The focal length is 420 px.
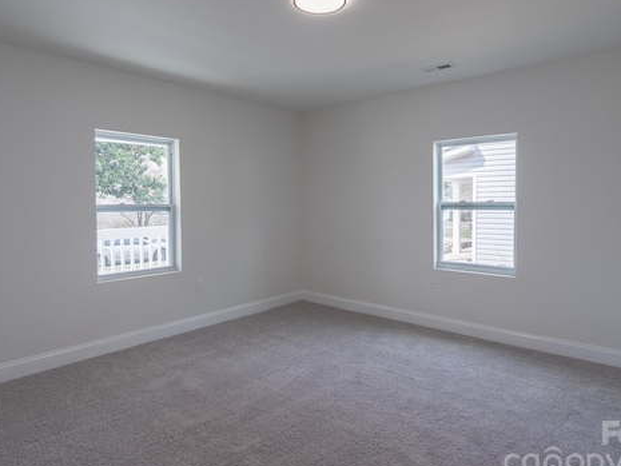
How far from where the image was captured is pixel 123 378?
327 centimetres

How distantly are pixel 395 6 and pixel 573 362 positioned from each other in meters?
3.11

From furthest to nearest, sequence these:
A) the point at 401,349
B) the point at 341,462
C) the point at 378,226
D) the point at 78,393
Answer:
the point at 378,226, the point at 401,349, the point at 78,393, the point at 341,462

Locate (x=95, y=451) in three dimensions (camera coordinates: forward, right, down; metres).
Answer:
(2.33, -1.17, 1.19)

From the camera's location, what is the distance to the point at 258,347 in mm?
3909

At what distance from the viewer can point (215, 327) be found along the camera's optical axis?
4.51 metres

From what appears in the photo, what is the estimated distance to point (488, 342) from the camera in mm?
3976

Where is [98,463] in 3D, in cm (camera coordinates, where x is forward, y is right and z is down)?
(223, -110, 120)

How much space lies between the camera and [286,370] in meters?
3.40

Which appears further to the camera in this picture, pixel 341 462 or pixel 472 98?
pixel 472 98

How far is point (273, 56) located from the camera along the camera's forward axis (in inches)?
134

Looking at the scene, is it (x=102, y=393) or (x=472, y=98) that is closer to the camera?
(x=102, y=393)

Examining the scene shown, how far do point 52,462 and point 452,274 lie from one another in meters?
3.54

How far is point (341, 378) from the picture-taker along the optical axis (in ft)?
10.6

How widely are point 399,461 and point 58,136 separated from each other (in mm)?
3442

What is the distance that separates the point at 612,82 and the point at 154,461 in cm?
413

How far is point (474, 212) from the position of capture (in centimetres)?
421

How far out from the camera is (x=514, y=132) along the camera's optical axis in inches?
149

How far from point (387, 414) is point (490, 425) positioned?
0.61 meters

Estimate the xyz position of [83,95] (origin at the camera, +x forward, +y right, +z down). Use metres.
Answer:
(3.55, -1.95, -1.19)

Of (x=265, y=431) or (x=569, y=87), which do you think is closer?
(x=265, y=431)

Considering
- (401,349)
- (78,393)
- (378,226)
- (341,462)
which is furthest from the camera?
(378,226)

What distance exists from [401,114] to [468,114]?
2.47ft
